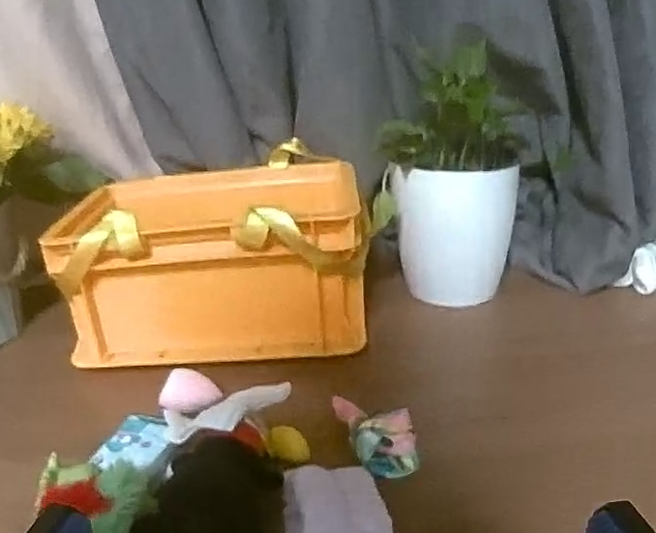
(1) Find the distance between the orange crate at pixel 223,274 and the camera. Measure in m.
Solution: Roughly 0.520 metres.
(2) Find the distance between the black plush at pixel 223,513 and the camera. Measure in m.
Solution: Roughly 0.335 metres.
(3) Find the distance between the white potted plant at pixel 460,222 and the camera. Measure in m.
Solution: Roughly 0.582 metres.
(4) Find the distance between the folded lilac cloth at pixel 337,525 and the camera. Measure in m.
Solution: Roughly 0.317 metres.
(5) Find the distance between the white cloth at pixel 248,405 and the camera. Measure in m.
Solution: Roughly 0.392 metres.
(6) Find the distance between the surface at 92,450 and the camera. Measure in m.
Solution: Roughly 0.447 metres.
